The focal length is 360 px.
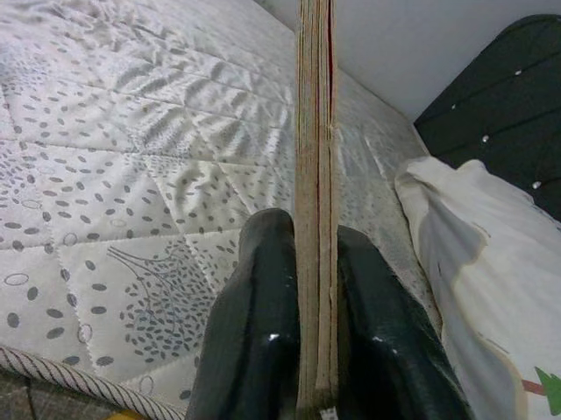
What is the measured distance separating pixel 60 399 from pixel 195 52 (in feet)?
1.872

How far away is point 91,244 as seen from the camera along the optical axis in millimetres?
257

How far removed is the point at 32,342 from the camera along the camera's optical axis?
0.198 meters

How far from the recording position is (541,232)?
1.697 feet

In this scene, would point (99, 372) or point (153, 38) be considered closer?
point (99, 372)

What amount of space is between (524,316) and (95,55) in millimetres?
586

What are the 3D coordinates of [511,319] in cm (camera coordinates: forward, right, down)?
(39.8, 25.8, 12.6)

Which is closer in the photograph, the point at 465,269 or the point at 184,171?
the point at 184,171

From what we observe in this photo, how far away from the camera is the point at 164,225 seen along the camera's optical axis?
0.311 m

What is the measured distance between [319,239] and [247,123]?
501 millimetres

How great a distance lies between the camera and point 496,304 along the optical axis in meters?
0.418

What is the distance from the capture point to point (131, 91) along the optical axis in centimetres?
42.1

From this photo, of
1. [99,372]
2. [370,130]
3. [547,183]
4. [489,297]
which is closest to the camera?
[99,372]

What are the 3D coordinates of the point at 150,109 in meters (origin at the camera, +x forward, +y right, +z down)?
(0.417, -0.156, -0.116)

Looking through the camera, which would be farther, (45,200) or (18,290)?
(45,200)

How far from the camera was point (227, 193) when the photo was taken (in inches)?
15.64

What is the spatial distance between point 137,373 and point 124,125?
0.255 metres

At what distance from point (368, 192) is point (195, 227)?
419 millimetres

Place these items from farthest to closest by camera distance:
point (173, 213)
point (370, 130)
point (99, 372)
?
point (370, 130) → point (173, 213) → point (99, 372)

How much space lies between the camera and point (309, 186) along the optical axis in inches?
2.96

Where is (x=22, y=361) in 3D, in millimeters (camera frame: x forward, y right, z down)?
(191, -141, 83)

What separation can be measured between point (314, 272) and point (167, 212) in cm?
27.9

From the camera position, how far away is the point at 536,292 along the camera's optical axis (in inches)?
16.57
